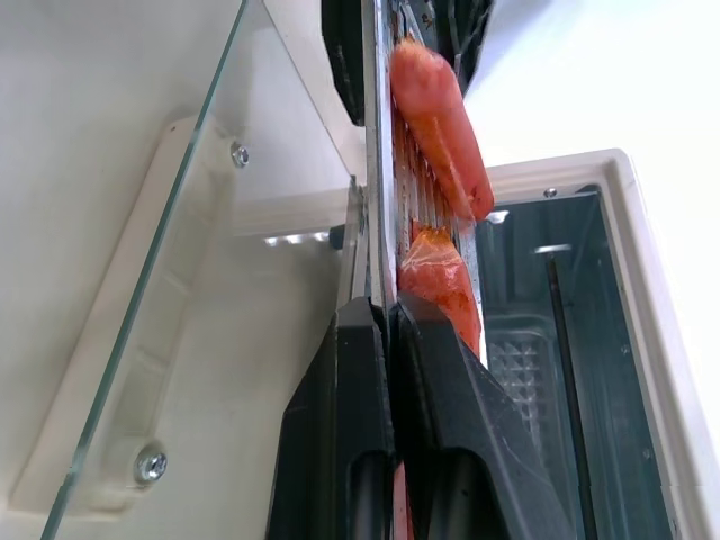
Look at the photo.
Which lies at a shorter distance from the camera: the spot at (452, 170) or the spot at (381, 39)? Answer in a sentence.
Comparing the spot at (452, 170) with the spot at (381, 39), the nearer to the camera is the spot at (381, 39).
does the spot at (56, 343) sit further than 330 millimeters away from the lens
No
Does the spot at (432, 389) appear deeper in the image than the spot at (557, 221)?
No
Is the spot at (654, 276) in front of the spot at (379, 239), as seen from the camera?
No
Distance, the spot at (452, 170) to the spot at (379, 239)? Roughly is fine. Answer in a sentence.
The real-world distance between the spot at (452, 170) and the spot at (379, 239) is approximately 68 millimeters.
